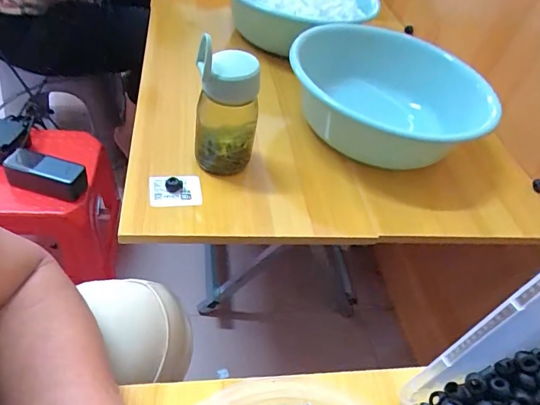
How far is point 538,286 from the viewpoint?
10.14 inches

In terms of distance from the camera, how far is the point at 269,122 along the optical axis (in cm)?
74.0

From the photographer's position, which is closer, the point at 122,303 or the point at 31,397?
the point at 31,397

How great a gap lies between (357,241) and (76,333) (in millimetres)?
321

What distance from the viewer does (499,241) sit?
21.57 inches

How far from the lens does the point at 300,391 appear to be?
342mm

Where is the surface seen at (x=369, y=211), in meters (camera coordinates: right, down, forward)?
(0.151, 0.013, 0.633)

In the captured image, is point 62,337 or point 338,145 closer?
point 62,337

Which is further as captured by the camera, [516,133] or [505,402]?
[516,133]

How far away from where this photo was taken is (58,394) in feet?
0.853

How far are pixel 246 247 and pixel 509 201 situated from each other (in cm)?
44.3

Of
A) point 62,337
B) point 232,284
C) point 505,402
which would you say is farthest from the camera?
point 232,284

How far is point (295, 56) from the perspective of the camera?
688mm

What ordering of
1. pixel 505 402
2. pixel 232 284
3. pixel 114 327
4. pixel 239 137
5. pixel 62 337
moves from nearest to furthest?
pixel 62 337 < pixel 505 402 < pixel 114 327 < pixel 239 137 < pixel 232 284

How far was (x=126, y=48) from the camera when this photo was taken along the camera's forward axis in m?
0.826

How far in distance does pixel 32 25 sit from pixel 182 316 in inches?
26.84

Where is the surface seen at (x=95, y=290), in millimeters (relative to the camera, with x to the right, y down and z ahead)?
(-171, 87, 406)

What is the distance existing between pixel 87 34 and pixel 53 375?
0.769 m

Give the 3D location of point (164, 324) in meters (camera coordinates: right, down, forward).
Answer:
(-0.102, 0.118, 0.401)

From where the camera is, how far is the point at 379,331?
1.004 m

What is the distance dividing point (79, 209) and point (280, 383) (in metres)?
0.523

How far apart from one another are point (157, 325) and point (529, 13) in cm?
67.8

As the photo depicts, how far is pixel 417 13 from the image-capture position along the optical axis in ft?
3.366
